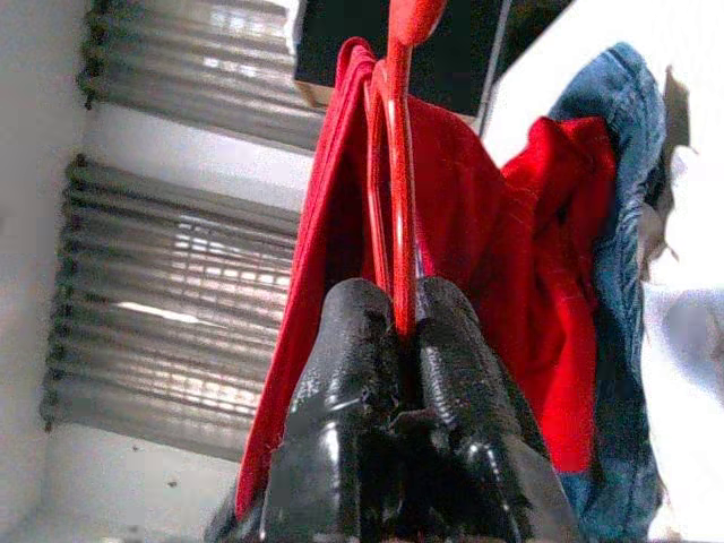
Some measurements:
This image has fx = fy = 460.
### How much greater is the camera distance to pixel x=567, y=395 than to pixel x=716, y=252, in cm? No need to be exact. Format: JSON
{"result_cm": 4}

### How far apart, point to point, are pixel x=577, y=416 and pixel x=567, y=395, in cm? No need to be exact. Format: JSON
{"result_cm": 1}

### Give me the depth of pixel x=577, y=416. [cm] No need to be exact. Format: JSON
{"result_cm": 19}

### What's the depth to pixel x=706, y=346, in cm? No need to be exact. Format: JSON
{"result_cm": 15}

